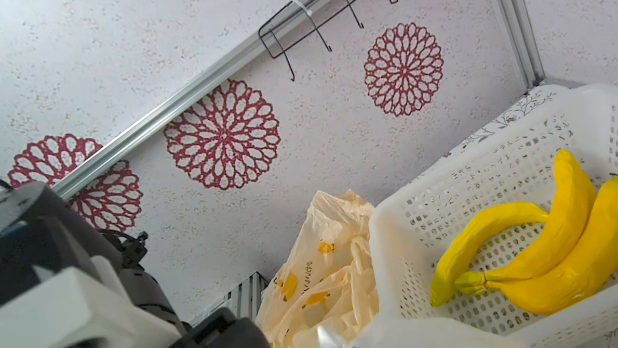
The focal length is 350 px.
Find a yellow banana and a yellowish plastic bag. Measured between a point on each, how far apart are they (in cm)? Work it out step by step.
Yellow banana: at (502, 216), depth ≈ 47.9 cm
Yellowish plastic bag: at (322, 288), depth ≈ 49.2 cm
Gap across the image ≈ 26.7 cm
Depth gap = 49.2 - 47.9 = 1.3 cm
Distance = √(gap across the image² + depth gap²) = √(26.7² + 1.3²) = 26.7 cm
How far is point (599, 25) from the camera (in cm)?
56.2
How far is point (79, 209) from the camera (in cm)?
65.5
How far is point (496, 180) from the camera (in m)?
0.507
